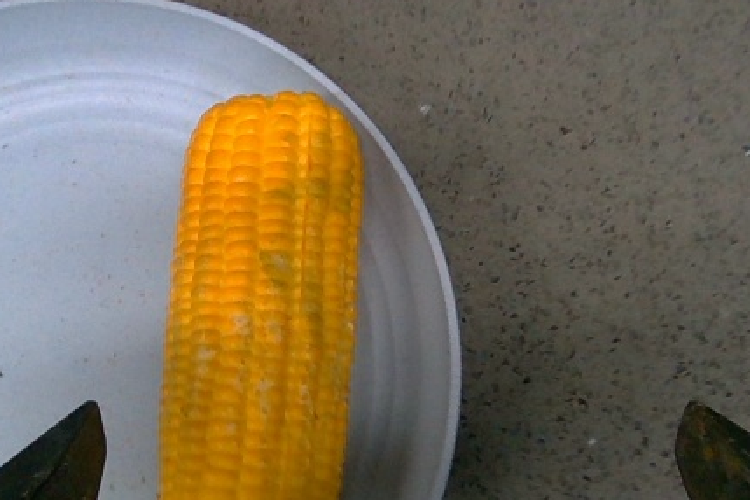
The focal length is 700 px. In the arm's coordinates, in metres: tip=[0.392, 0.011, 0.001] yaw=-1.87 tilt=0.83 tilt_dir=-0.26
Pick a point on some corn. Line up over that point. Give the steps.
Corn: at (259, 333)
Where the gripper would land: (362, 451)
Offset right in the image ≈ -0.025 m
Offset up in the image ≈ 0.026 m
Image right, in the arm's axes = (cos(yaw), sin(yaw)) = (cos(-1.87), sin(-1.87)) = (-0.295, -0.956)
Image up, in the arm's axes = (-sin(yaw), cos(yaw)) = (0.956, -0.295)
Move = offset right × image right + offset up × image up = -0.025 × (-0.295, -0.956) + 0.026 × (0.956, -0.295) = (0.032, 0.016) m
Goal = tip + move = (0.392, 0.011) + (0.032, 0.016) = (0.424, 0.027) m
Distance to move = √(0.032² + 0.016²) = 0.036 m
Lined up already (within 0.02 m)? 0.036 ≥ 0.02, so no
